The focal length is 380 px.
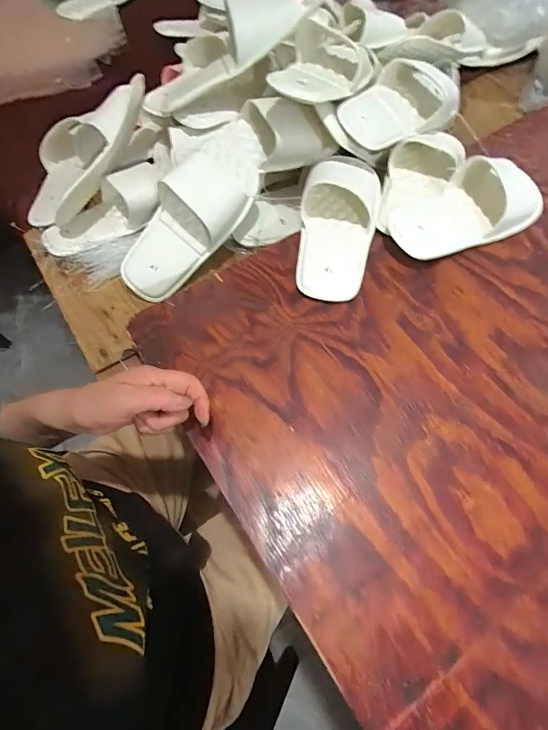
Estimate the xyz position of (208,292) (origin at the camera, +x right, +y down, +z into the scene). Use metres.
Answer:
(-0.079, -0.088, 0.465)

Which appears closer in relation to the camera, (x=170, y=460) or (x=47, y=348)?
(x=170, y=460)

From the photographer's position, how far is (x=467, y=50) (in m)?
0.591

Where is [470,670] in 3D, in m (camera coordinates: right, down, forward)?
(0.148, 0.231, 0.289)

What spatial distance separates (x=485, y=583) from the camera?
0.317 m

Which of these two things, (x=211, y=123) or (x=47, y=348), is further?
(x=47, y=348)

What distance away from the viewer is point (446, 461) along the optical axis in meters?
0.364

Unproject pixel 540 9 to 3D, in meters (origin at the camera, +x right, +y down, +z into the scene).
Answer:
(0.425, -0.568, 0.612)

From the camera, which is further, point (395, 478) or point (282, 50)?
point (282, 50)

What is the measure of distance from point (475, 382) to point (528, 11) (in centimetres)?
65.3

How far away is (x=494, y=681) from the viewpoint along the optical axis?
0.940 feet

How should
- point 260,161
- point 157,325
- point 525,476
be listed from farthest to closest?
1. point 260,161
2. point 157,325
3. point 525,476

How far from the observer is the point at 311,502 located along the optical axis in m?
0.350

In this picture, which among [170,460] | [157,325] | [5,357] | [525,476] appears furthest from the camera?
[5,357]

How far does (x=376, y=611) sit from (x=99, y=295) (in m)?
0.498

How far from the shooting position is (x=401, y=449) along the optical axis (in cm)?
36.8

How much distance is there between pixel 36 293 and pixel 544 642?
1.548 metres

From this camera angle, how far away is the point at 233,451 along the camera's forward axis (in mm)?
373

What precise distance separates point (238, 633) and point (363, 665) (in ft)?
0.591

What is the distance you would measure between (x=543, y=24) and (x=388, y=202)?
0.460 m

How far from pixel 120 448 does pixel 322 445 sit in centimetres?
33.1

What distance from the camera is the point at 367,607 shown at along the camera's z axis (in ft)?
1.028

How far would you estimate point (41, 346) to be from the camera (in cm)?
132.1
